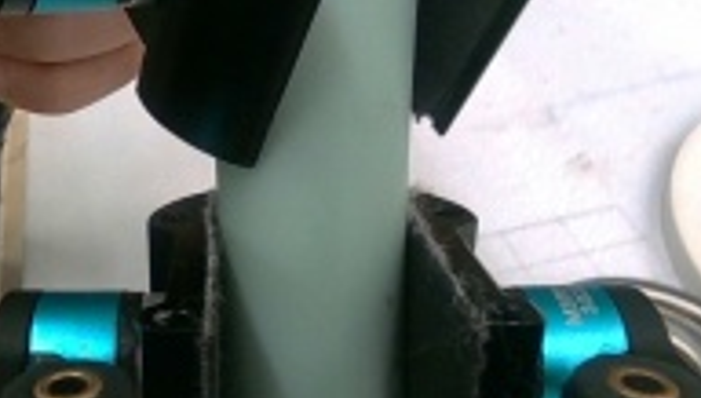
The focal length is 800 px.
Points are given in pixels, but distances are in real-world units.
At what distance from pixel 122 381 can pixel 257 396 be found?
30 mm

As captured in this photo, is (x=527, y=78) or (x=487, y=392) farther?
(x=527, y=78)

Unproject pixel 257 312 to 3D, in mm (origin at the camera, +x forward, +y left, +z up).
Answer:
(90, 11, -13)

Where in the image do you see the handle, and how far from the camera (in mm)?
(315, 231), 87 mm

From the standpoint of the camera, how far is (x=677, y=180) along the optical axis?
1.069ft

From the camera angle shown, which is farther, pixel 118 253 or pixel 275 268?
pixel 118 253

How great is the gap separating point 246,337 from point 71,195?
0.293m

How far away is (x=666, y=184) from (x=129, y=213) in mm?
221

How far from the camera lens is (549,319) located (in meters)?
0.085

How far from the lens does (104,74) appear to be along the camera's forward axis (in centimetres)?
18.2

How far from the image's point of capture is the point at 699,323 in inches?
10.60

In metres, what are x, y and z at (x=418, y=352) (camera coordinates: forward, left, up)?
(0.093, -0.007, -0.018)

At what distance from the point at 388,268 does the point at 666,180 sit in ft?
0.916

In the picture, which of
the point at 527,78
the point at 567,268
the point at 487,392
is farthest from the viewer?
the point at 527,78

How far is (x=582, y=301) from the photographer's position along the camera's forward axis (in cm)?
8.8

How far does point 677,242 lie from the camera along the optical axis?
305mm

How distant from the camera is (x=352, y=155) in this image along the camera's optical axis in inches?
3.33

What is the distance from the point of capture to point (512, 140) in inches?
14.54
